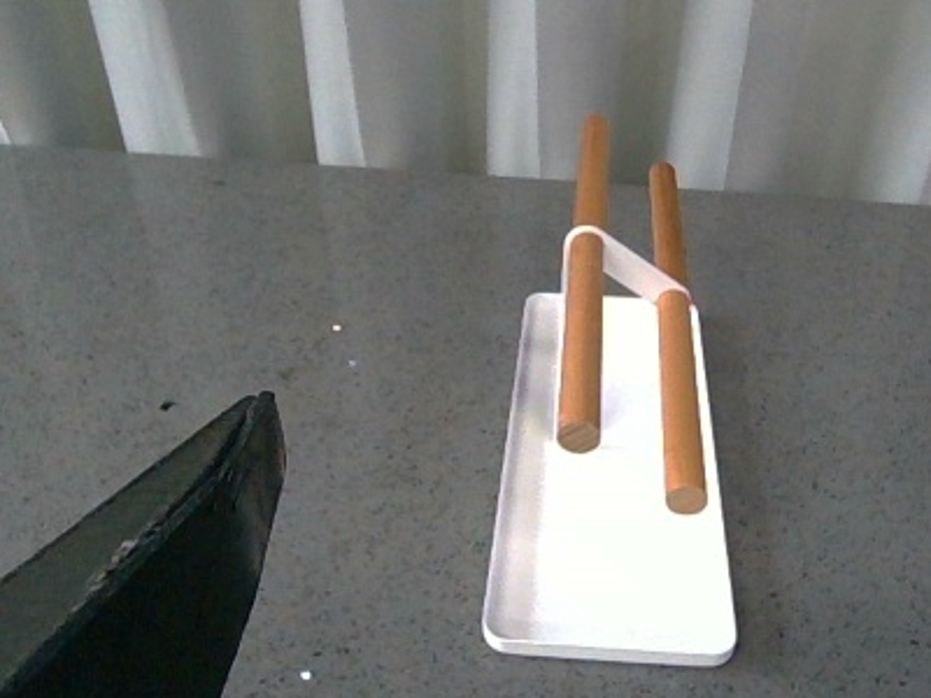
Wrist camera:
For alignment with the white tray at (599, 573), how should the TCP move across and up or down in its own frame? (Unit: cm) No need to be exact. 1 cm right, 27 cm down
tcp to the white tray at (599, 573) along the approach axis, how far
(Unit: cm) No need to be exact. 21 cm
